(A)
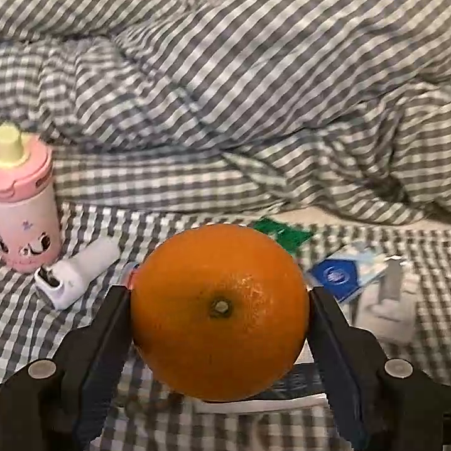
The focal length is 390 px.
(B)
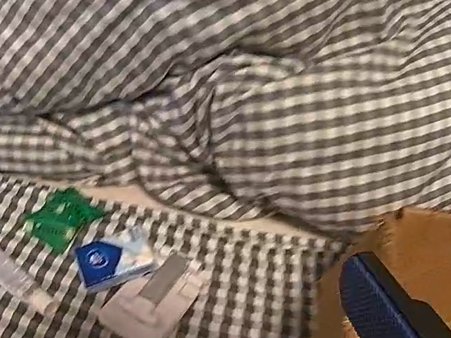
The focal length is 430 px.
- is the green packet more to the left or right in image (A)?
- right
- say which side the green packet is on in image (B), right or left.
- left
